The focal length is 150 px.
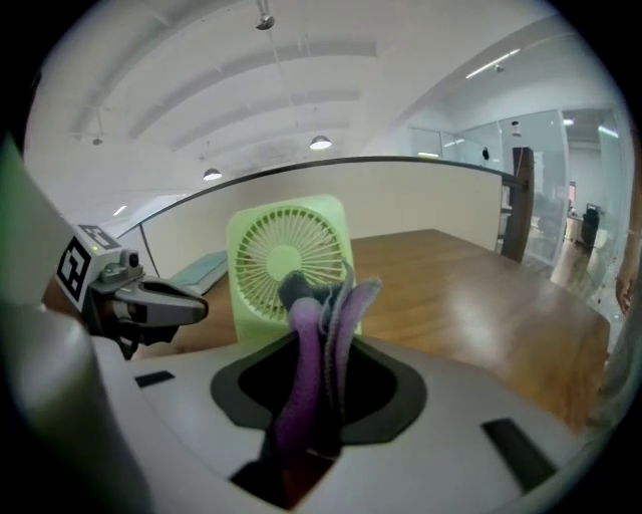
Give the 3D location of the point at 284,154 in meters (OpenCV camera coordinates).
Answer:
(-1.098, -2.950, 3.759)

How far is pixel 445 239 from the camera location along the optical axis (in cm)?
39.7

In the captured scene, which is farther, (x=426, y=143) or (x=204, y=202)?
(x=426, y=143)

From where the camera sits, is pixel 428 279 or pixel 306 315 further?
pixel 428 279

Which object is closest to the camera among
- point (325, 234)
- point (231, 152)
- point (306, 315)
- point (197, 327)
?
point (306, 315)

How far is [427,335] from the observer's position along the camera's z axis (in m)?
0.14

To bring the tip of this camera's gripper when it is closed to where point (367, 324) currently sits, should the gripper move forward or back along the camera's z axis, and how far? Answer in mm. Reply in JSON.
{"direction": "forward", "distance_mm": 69}

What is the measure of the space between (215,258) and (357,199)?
0.51m

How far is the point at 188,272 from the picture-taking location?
1.170 feet

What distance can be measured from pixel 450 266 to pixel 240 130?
5.57 m

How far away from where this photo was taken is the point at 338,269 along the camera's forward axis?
13.4 cm

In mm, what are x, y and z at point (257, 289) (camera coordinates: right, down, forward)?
(-62, 31, 135)

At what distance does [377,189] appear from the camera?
1.522ft

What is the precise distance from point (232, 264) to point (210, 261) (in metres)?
0.39

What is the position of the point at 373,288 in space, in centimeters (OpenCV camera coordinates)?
(3.3, 2.0, 9.4)

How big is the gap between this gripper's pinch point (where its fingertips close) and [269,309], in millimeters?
51

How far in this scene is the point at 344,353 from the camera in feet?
0.25

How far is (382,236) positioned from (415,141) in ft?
12.41

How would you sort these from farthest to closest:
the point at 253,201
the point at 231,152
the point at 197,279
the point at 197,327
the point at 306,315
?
the point at 231,152
the point at 253,201
the point at 197,279
the point at 197,327
the point at 306,315

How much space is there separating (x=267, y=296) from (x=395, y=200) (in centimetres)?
51.6

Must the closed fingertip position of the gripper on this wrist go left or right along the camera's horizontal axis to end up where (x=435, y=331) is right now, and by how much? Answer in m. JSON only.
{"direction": "right", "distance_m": 0.137}

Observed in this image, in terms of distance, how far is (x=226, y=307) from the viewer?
0.25 meters

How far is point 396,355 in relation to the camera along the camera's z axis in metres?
0.07

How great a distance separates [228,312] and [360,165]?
1.739 ft

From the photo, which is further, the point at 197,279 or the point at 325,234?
the point at 197,279

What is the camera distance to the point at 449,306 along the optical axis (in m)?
0.17

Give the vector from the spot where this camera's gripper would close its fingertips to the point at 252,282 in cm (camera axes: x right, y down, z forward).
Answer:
(-6.1, -2.9, 2.9)
